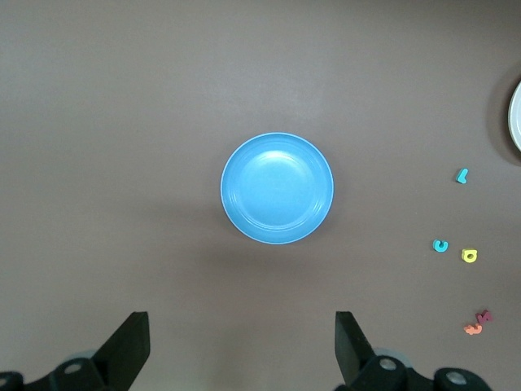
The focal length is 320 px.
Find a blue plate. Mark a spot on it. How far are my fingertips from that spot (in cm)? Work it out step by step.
Where the fingertips would meet: pixel (243, 318), depth: about 16.4 cm
Blue plate: pixel (278, 177), depth: about 56.7 cm
Ahead = object depth - fingertip depth = 56.7 - 16.4 = 40.3 cm
Right of the fingertips: about 3.7 cm
Down from the fingertips: about -10.1 cm
Distance = sqrt(ahead^2 + right^2 + down^2) = sqrt(40.3^2 + 3.7^2 + (-10.1)^2) = 41.7 cm
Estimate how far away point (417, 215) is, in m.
0.585
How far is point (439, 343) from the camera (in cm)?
62.8
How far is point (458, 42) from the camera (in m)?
0.535
